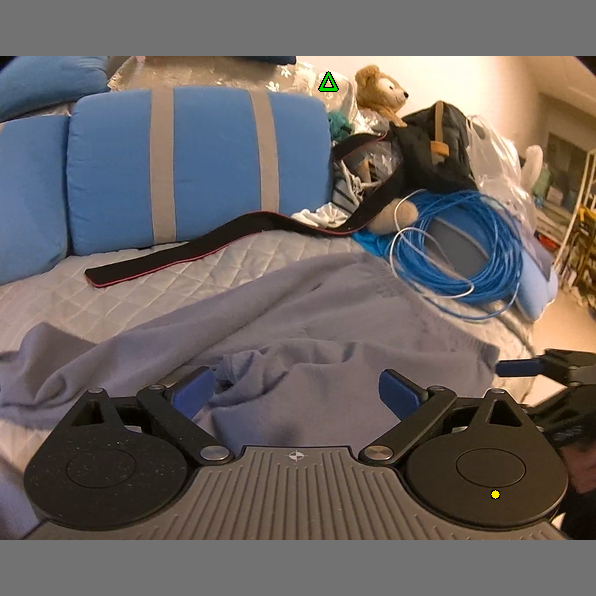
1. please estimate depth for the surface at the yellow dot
That's 3.5 centimetres.
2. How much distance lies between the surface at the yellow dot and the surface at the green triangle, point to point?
Close to 89.2 centimetres.
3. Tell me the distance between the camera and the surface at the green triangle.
Roughly 60.1 centimetres from the viewpoint.
